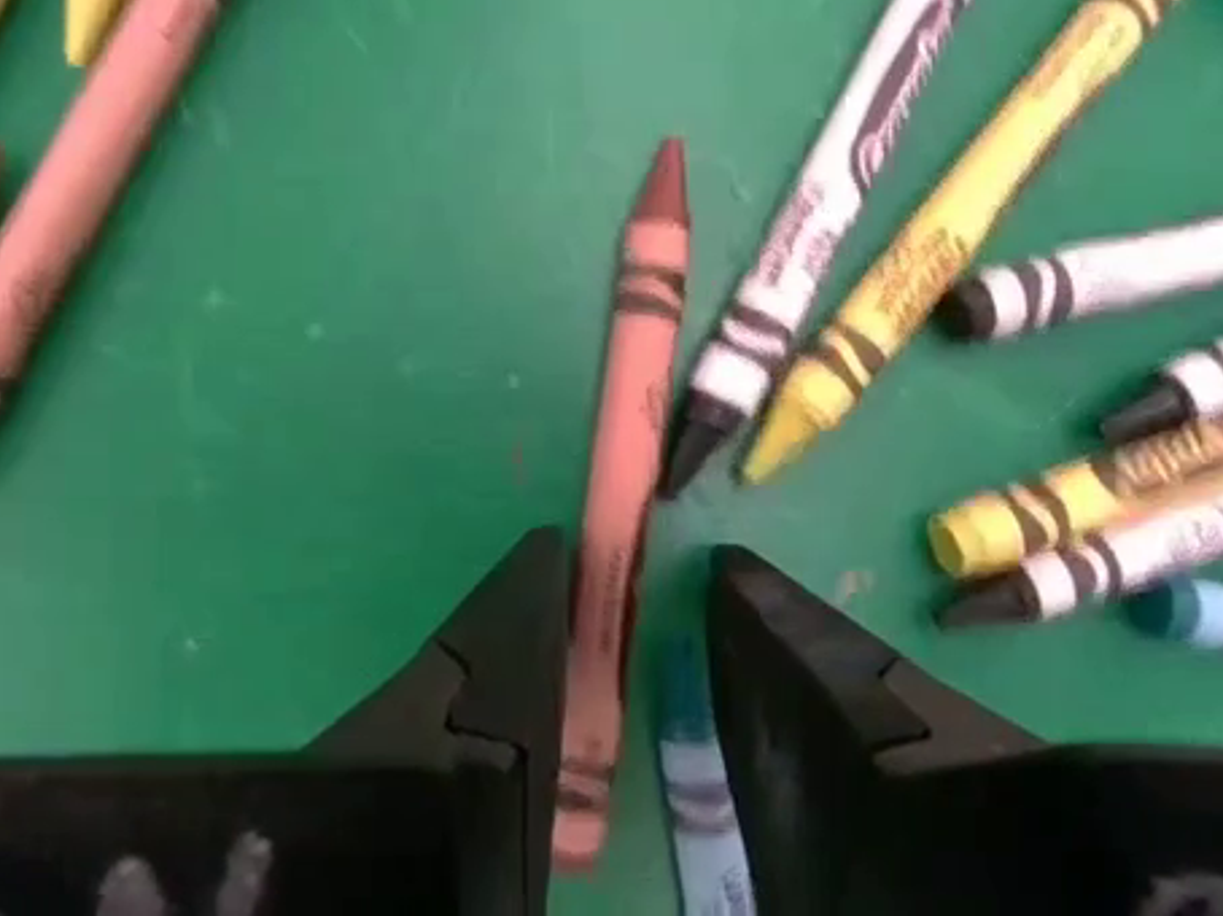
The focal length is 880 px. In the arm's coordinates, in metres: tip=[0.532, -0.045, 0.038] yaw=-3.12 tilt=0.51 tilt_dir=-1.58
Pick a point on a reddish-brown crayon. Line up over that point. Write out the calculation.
Reddish-brown crayon: at (615, 459)
Spot straight below the gripper: (640, 581)
Gap right in the image ≈ -0.004 m
Gap up in the image ≈ 0.014 m
Image right, in the arm's axes = (cos(yaw), sin(yaw)) = (cos(-3.12), sin(-3.12)) = (-1.000, -0.022)
Image up, in the arm's axes = (-sin(yaw), cos(yaw)) = (0.022, -1.000)
Move = gap right × image right + gap up × image up = -0.004 × (-1.000, -0.022) + 0.014 × (0.022, -1.000) = (0.004, -0.014) m
New position = tip + move = (0.532, -0.045) + (0.004, -0.014) = (0.536, -0.059) m
Distance to move = √(0.004² + (-0.014)²) = 0.015 m
Lined up before the move (within 0.02 m)? 0.015 < 0.02, so yes
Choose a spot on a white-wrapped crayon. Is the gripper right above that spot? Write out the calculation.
White-wrapped crayon: at (814, 216)
Spot straight below the gripper: (640, 581)
Gap right in the image ≈ 0.022 m
Gap up in the image ≈ 0.045 m
Image right, in the arm's axes = (cos(yaw), sin(yaw)) = (cos(-3.12), sin(-3.12)) = (-1.000, -0.022)
Image up, in the arm's axes = (-sin(yaw), cos(yaw)) = (0.022, -1.000)
Move = gap right × image right + gap up × image up = 0.022 × (-1.000, -0.022) + 0.045 × (0.022, -1.000) = (-0.021, -0.045) m
New position = tip + move = (0.532, -0.045) + (-0.021, -0.045) = (0.511, -0.090) m
Distance to move = √((-0.021)² + (-0.045)²) = 0.050 m
Lined up (within 0.02 m)? 0.050 ≥ 0.02, so no
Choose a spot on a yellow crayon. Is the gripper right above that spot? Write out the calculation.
Yellow crayon: at (976, 203)
Spot straight below the gripper: (640, 581)
Gap right in the image ≈ 0.042 m
Gap up in the image ≈ 0.046 m
Image right, in the arm's axes = (cos(yaw), sin(yaw)) = (cos(-3.12), sin(-3.12)) = (-1.000, -0.022)
Image up, in the arm's axes = (-sin(yaw), cos(yaw)) = (0.022, -1.000)
Move = gap right × image right + gap up × image up = 0.042 × (-1.000, -0.022) + 0.046 × (0.022, -1.000) = (-0.041, -0.047) m
New position = tip + move = (0.532, -0.045) + (-0.041, -0.047) = (0.491, -0.092) m
Distance to move = √((-0.041)² + (-0.047)²) = 0.062 m
Lined up (within 0.02 m)? 0.062 ≥ 0.02, so no
